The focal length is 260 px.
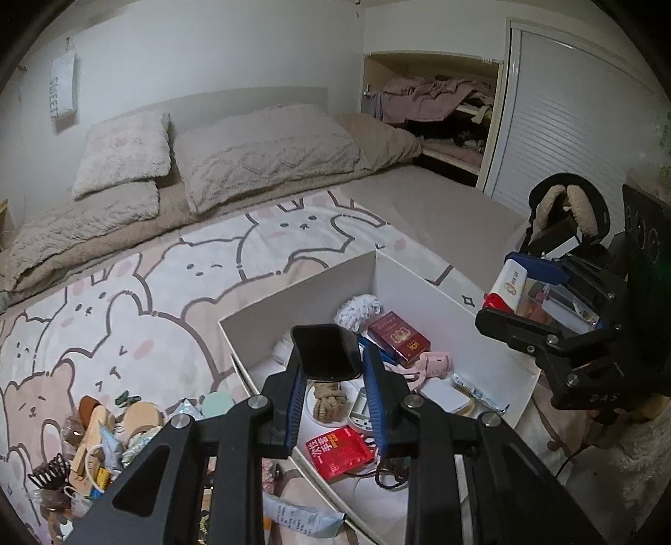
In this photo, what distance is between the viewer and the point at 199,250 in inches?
22.96

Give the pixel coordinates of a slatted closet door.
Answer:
[566,138]

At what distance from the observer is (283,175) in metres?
0.807

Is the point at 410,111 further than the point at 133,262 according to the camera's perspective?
Yes

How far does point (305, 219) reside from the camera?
2.309 feet

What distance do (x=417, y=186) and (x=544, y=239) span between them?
68.6 cm

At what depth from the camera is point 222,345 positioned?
392 mm

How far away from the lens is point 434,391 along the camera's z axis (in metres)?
0.307

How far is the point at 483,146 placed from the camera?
3.058 ft

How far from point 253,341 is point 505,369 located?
34.4 centimetres

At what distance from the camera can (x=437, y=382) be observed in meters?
0.325

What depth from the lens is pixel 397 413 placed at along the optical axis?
0.075 metres

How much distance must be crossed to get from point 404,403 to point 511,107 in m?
1.123

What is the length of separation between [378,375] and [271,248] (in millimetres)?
543

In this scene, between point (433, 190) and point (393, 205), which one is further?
point (433, 190)

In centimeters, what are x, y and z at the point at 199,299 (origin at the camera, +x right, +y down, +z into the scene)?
(-26.3, 2.4, 46.3)

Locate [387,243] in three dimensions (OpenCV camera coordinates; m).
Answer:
(0.135, -0.109, 0.622)
